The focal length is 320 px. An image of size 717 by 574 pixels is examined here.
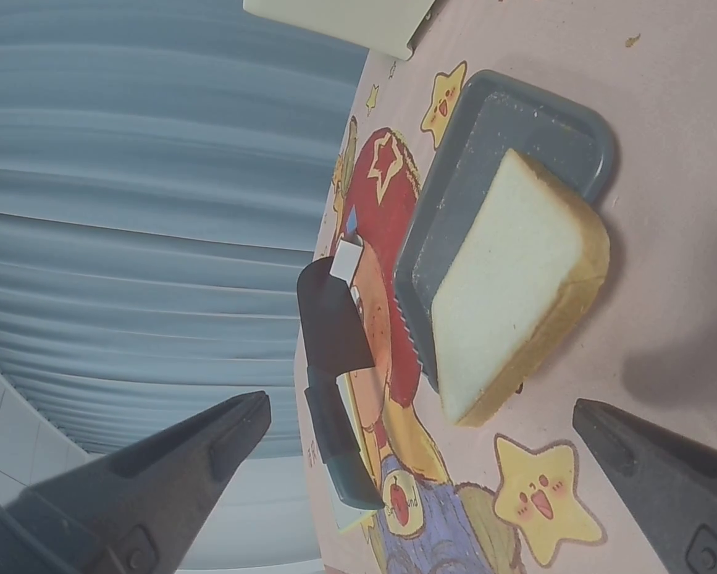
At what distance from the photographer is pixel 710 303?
0.06 meters

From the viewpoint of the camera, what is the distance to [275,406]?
231.7 cm

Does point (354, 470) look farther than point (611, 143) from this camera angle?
Yes

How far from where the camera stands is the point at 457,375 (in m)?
0.12

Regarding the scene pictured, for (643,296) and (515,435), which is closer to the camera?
(643,296)

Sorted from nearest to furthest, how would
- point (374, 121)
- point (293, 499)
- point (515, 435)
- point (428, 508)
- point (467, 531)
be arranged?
point (515, 435)
point (467, 531)
point (428, 508)
point (374, 121)
point (293, 499)

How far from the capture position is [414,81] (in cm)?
23.7

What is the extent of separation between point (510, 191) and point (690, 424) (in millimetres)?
100

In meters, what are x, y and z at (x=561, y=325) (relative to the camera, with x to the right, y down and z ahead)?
(0.056, 0.012, 0.079)

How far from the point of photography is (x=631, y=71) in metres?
0.07

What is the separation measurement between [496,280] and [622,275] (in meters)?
0.04

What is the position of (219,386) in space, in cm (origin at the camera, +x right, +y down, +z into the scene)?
(-87.7, 62.6, 197.0)

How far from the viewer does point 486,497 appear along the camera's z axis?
0.15 m

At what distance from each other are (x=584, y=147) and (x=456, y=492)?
196 millimetres

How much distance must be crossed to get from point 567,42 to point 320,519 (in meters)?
0.78

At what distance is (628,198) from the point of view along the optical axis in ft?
0.26

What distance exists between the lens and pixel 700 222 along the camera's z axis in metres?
0.06

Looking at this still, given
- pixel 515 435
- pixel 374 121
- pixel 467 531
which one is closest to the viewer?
pixel 515 435

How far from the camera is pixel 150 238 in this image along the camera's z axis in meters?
1.09

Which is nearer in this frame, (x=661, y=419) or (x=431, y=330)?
(x=661, y=419)

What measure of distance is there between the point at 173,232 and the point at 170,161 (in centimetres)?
26.3

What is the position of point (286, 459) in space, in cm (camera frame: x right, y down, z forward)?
(-82.2, 186.7, 335.5)

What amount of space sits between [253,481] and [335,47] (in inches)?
148.82
